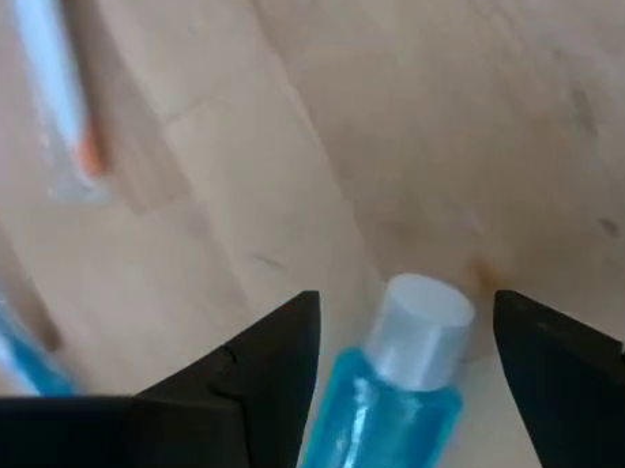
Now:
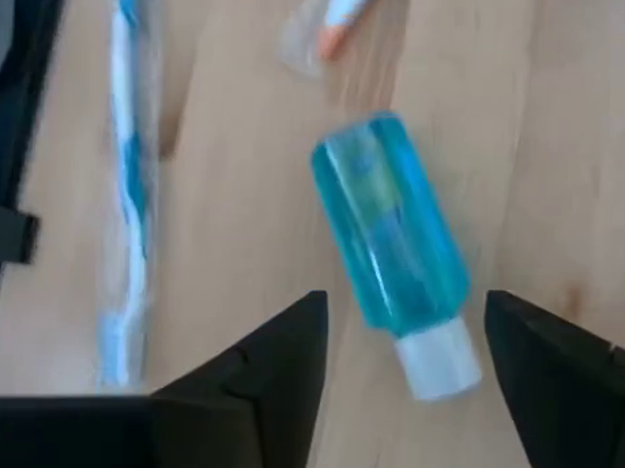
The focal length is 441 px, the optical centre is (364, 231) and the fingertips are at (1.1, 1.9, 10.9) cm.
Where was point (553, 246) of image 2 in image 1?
[428, 236]
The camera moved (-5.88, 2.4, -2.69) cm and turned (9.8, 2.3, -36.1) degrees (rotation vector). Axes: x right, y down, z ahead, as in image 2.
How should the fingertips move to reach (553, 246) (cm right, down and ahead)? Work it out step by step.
Match in image 1: (428, 236)
Lens distortion: small
Corrected for the turn = (428, 236) rotated by (-9.8, -2.3, 36.1) degrees = (374, 340)
Parallax in x = 374 - 553 = -179 px
Pixels from centre = 374 - 364 = 10 px
Depth = (focal length * move right - pixels from centre * move ahead) / parallax = (441 * (-5.88) - 10 * (-2.69)) / (-179) = (-2593.08 - (-26.9)) / (-179) = -2566.18 / (-179) = 14.3 cm
Right of the camera = (x - centre x) * depth / focal length = (553 - 364) * 14.3 / 441 = 6.1 cm
Down from the camera = (y - centre y) * depth / focal length = (246 - 231) * 14.3 / 441 = 0.5 cm
Offset = (right, down, depth) - fingertips = (6.1, 0.5, 14.3) - (1.1, 1.9, 10.9) = (5.0, -1.4, 3.4) cm
Would the fingertips close on that exact spot? no
